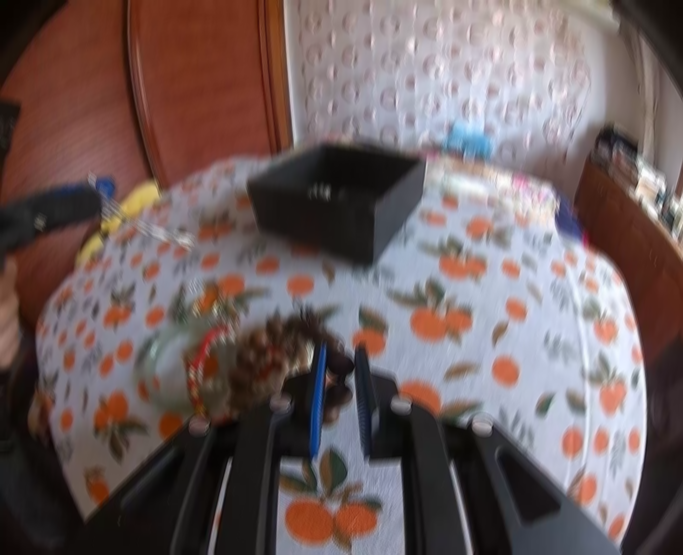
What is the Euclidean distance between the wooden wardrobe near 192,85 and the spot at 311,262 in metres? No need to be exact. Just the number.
1.03
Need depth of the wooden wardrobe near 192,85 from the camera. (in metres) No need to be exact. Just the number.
0.66
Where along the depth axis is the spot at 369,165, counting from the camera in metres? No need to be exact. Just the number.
0.27
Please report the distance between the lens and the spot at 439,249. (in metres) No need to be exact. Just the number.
0.22
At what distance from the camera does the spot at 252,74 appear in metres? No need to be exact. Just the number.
0.88
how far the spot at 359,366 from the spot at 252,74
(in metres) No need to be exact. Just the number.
1.37
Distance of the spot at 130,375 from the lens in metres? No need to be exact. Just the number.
0.14
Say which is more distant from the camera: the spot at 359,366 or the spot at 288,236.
spot at 288,236
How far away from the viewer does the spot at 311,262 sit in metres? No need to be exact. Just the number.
0.22
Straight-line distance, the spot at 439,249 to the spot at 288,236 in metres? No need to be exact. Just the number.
0.14
